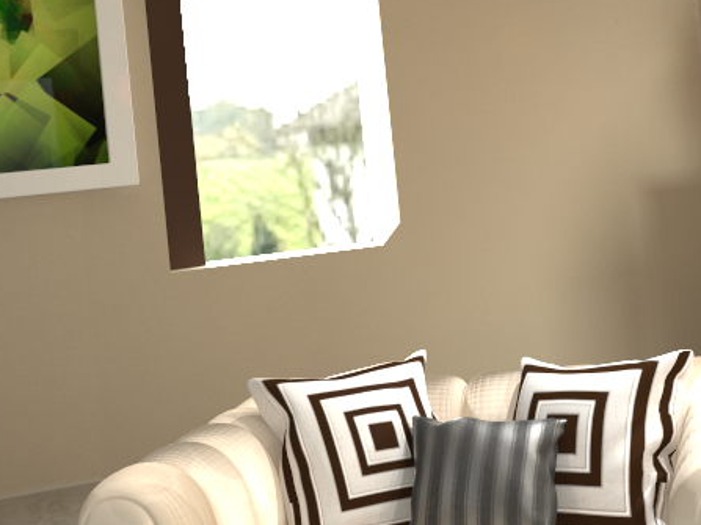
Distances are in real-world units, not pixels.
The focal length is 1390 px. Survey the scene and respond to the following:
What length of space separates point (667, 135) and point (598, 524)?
11.1ft

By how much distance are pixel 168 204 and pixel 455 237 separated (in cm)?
98

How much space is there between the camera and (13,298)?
4.32 meters

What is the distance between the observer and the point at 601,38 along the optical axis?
494 cm

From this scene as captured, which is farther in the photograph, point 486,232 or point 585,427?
point 486,232

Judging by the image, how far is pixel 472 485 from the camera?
6.08 ft

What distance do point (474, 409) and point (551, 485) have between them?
0.25 meters

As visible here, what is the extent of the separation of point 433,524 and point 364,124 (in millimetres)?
3172

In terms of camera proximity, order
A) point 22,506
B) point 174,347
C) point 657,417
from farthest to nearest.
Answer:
point 174,347
point 22,506
point 657,417

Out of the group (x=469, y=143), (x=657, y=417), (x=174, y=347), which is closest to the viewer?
(x=657, y=417)

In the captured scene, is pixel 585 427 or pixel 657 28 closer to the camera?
pixel 585 427

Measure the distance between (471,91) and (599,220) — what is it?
2.22 ft

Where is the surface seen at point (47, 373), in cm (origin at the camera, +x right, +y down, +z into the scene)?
(-91, 33, 436)

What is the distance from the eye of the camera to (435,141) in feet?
15.6

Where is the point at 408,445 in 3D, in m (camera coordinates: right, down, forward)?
(0.08, 0.25, 1.97)

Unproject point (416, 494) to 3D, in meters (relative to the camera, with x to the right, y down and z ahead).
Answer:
(0.09, 0.31, 1.90)

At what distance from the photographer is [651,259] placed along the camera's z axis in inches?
198

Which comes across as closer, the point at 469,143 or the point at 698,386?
the point at 698,386

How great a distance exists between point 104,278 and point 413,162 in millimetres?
1093

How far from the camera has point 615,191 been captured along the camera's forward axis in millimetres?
4976

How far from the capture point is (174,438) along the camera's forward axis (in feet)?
14.7

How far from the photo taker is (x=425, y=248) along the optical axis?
187 inches

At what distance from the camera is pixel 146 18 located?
4.52 metres
